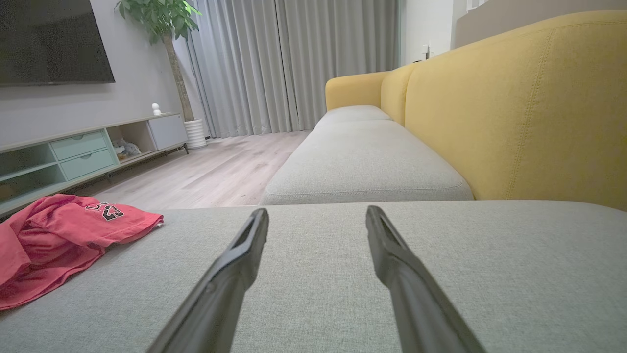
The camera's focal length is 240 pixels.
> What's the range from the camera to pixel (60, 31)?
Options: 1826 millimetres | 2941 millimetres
1826 millimetres
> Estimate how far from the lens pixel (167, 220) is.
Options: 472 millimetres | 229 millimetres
472 millimetres
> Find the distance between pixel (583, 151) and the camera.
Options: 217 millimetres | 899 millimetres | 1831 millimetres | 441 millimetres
441 millimetres
